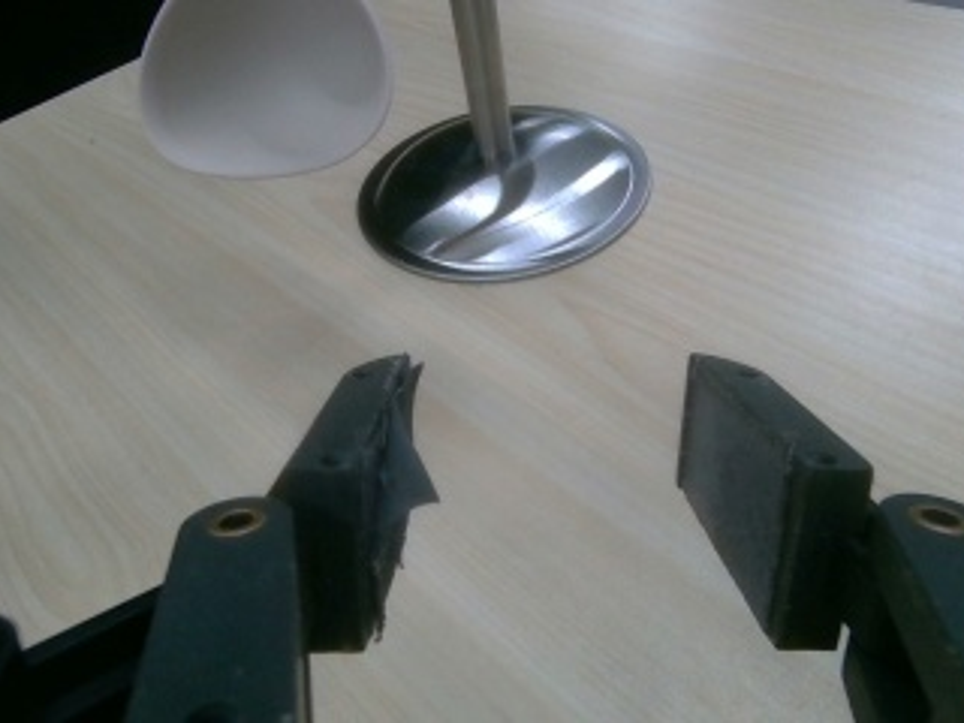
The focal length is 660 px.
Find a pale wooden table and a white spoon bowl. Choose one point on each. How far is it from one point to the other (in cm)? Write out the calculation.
Pale wooden table: pixel (76, 378), depth ≈ 28.0 cm
White spoon bowl: pixel (269, 82), depth ≈ 21.2 cm
Offset in the image plane ≈ 14.4 cm
Depth offset = 28.0 - 21.2 = 6.8 cm
Straight-line distance = √(offset in the image plane² + depth offset²) = √(14.4² + 6.8²) = 15.9 cm
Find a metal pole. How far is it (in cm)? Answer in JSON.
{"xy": [483, 76], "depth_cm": 28.5}
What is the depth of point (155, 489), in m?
0.237
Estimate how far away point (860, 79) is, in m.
0.355
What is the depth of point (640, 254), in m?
0.286
